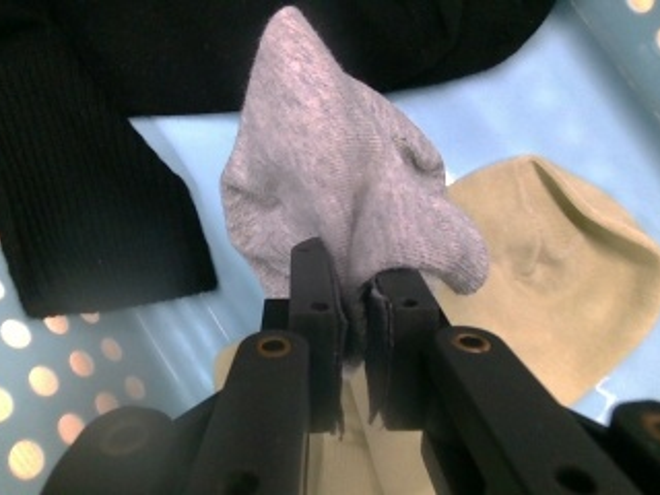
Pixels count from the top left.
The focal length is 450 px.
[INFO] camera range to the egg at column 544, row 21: egg not found
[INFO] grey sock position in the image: column 333, row 194
